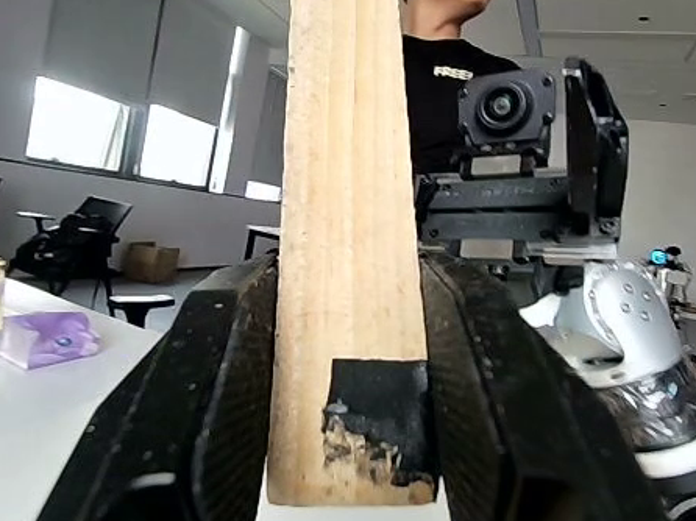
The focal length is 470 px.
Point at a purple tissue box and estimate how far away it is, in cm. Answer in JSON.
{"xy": [47, 337], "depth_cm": 74.4}
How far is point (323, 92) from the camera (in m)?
0.10
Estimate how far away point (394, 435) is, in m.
0.07
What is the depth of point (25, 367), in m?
0.72
